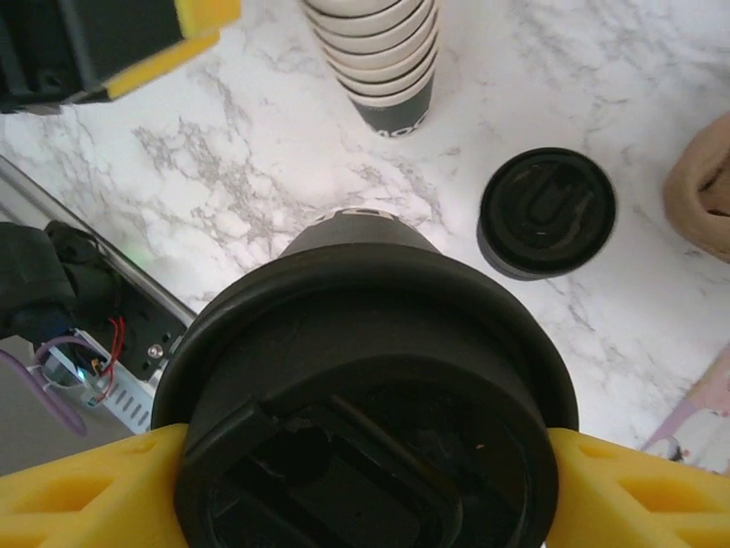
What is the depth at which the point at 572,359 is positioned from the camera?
39.1cm

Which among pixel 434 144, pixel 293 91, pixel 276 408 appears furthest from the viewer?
pixel 293 91

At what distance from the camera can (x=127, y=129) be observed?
485 millimetres

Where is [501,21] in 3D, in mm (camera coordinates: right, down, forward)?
(131, -245, 426)

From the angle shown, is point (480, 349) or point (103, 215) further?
point (103, 215)

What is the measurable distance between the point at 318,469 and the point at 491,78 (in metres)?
0.431

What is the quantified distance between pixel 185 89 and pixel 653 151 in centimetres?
46.3

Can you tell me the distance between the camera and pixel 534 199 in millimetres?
300

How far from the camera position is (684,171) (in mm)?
322

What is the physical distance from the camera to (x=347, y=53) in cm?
27.8

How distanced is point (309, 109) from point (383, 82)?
0.535ft

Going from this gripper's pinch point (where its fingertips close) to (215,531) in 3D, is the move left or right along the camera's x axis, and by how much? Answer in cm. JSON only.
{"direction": "left", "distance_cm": 2.7}

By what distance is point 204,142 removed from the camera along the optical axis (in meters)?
0.468

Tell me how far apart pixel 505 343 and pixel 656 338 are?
37.2 centimetres

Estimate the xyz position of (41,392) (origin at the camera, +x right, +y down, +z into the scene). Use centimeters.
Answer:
(-34.0, 12.0, 46.8)

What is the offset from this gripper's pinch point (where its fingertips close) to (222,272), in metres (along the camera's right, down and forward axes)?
(-0.143, -0.042, 0.359)

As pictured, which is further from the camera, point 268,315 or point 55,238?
point 55,238

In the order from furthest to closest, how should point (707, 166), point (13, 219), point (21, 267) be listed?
point (13, 219) > point (21, 267) > point (707, 166)

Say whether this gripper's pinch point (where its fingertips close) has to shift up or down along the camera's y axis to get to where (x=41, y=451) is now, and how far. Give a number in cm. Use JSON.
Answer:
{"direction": "down", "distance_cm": 15.1}

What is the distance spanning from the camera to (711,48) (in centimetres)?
39.2

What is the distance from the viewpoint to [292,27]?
46.2 cm

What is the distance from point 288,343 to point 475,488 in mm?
43

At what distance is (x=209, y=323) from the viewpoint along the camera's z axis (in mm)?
81

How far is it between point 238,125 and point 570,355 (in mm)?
390

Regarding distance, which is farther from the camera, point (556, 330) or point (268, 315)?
point (556, 330)

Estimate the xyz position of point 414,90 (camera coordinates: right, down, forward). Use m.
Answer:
(0.037, -0.139, 0.332)

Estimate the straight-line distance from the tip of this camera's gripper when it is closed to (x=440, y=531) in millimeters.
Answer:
21
